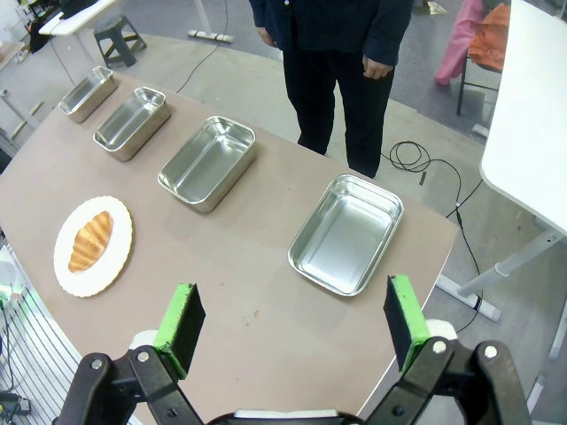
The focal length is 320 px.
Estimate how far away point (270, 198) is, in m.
0.580
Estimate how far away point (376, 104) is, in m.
1.037
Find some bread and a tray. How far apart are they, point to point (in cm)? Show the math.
Bread: at (91, 239), depth: about 55.4 cm
Tray: at (339, 245), depth: about 52.5 cm
Offset across the image: about 47.3 cm
Depth offset = 55.4 - 52.5 = 2.9 cm
Distance = sqrt(offset across the image^2 + depth offset^2) = sqrt(47.3^2 + 2.9^2) = 47.4 cm
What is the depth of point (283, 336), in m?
0.474
